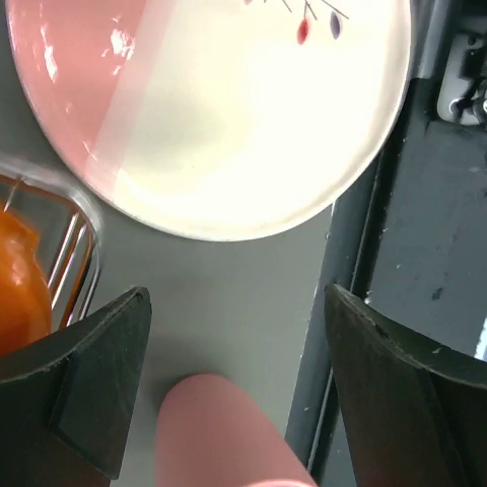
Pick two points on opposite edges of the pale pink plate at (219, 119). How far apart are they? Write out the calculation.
True span ~ 19.4 cm
Edge pixels: (39, 120), (394, 120)
Span in the image = 394 - 39 = 355 px
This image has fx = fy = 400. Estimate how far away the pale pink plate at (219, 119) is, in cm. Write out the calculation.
Distance from the camera = focal length * true span / span in the image = 400 * 19.4 / 355 = 21.9 cm
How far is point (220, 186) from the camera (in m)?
0.23
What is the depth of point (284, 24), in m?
0.21
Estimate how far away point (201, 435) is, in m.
0.19
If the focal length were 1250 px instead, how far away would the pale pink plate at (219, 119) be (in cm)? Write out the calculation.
Distance from the camera = focal length * true span / span in the image = 1250 * 19.4 / 355 = 68.3 cm
